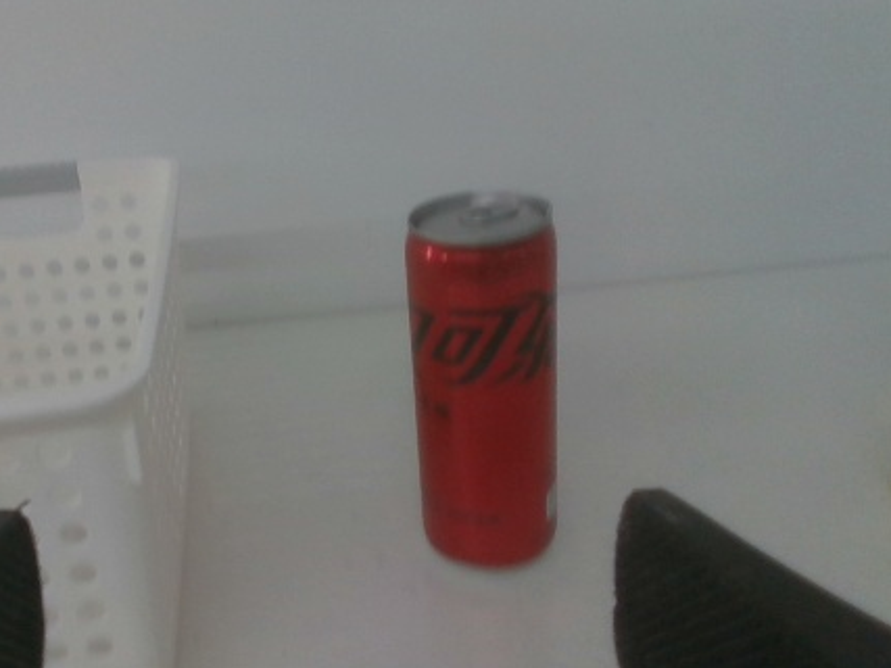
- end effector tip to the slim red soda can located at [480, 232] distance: 21.5 cm.
